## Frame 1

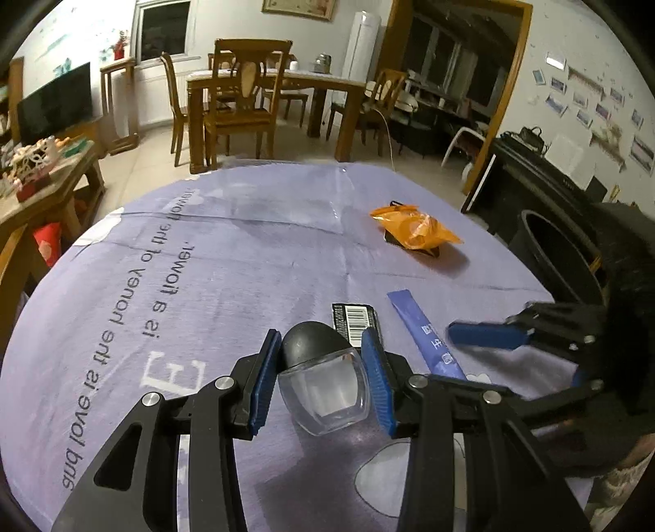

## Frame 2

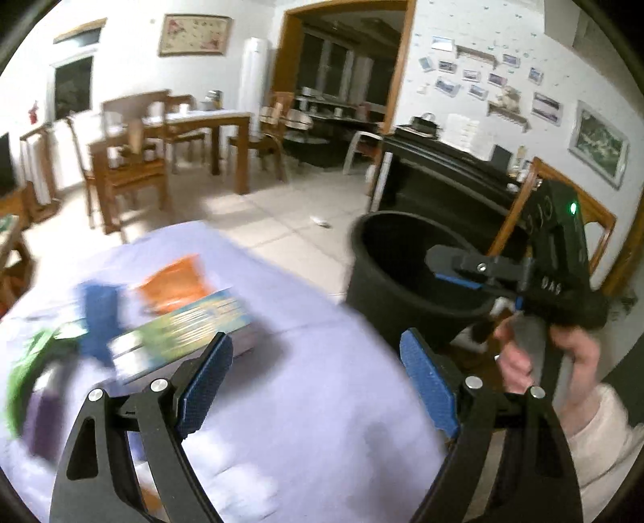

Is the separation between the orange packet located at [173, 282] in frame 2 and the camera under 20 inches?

Yes.

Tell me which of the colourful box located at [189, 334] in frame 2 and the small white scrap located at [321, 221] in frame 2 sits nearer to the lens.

colourful box

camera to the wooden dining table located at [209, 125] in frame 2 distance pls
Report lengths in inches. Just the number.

61.5

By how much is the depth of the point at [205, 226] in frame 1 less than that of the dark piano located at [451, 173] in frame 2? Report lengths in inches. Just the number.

47.4

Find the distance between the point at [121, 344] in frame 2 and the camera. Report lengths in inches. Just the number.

5.4

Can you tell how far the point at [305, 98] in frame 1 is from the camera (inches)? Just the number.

97.2

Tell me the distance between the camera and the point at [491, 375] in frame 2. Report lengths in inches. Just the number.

18.6

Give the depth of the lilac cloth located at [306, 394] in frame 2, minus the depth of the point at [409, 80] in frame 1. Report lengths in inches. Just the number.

-103.8

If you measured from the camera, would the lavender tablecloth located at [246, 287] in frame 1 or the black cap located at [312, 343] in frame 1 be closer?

black cap

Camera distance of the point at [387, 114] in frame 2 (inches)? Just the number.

79.0

